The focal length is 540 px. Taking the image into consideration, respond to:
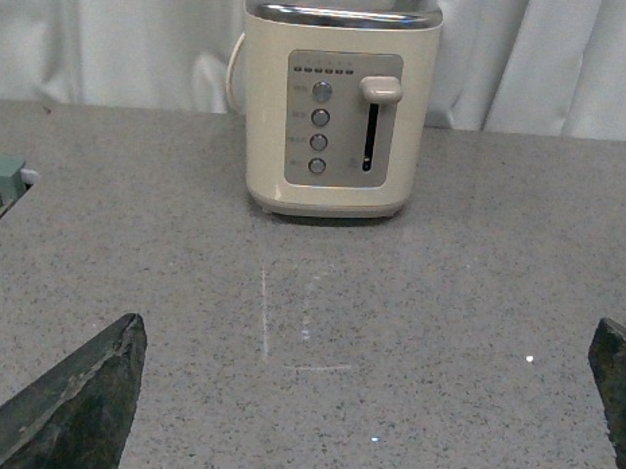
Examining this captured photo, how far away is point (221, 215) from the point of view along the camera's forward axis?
496mm

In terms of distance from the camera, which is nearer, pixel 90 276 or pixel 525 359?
pixel 525 359

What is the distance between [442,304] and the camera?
407 millimetres

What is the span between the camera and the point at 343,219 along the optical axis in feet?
1.645

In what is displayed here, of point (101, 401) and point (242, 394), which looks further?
point (242, 394)

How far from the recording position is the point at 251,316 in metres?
0.383

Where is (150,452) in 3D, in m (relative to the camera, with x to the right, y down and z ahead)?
(-0.088, 0.117, 0.287)

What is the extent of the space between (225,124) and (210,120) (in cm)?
2.2

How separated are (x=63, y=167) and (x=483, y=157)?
0.474 meters

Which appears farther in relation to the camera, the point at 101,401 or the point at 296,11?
the point at 296,11

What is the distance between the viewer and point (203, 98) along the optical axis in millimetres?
706

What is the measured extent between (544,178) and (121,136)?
49.1cm

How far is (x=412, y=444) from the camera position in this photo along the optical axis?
30.1 cm

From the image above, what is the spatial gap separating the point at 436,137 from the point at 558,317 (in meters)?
0.344

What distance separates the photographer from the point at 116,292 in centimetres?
39.6

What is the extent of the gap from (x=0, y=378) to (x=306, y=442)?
0.624 feet

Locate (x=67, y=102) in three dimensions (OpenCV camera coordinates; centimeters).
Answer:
(-32.8, -17.7, 71.7)

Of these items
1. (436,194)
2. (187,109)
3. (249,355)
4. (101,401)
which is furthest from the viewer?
(187,109)

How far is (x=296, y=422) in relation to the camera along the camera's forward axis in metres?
0.308

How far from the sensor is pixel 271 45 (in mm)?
398

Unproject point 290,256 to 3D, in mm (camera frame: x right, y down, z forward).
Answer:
(-19, 18, 449)

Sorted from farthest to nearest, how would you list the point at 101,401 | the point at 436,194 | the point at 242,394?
the point at 436,194 > the point at 242,394 > the point at 101,401

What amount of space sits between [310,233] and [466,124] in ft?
1.093
